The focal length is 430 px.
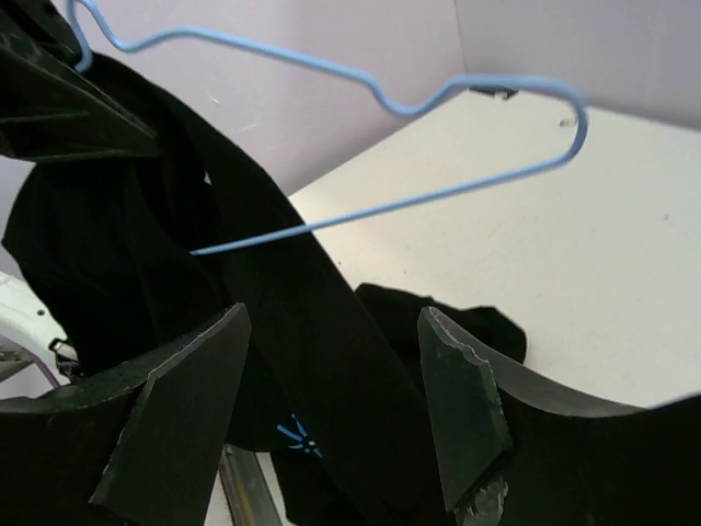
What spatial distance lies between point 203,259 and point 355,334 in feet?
0.339

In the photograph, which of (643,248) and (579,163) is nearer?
(643,248)

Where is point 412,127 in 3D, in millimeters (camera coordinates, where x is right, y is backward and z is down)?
(123, -853, -282)

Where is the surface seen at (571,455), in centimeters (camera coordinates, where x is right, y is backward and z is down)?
(2.8, -5.4, 2.3)

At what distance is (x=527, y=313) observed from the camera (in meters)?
0.463

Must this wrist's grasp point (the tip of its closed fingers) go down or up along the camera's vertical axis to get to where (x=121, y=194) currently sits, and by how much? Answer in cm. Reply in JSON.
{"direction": "up", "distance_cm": 6.2}

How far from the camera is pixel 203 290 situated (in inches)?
10.51

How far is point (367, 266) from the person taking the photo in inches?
23.75

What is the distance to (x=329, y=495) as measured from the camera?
378mm

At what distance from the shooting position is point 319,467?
39.5 cm

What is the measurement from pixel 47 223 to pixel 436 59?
31.60 inches

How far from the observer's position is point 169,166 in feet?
0.794

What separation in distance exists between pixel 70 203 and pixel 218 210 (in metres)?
0.099

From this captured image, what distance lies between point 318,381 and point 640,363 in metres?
0.307

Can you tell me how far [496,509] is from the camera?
0.079 metres

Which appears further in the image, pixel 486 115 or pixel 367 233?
pixel 486 115

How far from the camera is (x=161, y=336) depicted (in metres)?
0.280

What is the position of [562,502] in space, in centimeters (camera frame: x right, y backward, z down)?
(3.0, -6.0, 3.3)

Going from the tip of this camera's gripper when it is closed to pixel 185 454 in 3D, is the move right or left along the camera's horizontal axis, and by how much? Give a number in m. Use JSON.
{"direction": "left", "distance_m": 0.031}

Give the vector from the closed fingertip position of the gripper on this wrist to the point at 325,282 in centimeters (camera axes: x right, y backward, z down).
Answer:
(-0.9, -10.8, -0.9)

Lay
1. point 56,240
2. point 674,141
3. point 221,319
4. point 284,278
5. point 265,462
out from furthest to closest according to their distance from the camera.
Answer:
point 674,141
point 265,462
point 56,240
point 284,278
point 221,319

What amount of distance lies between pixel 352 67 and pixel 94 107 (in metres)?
0.660

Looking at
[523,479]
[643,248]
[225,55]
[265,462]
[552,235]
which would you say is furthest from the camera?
[225,55]

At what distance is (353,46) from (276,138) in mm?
216

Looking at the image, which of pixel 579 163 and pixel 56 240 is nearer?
pixel 56 240

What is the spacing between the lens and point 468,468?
94 millimetres

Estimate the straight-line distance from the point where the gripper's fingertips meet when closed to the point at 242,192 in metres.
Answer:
0.125
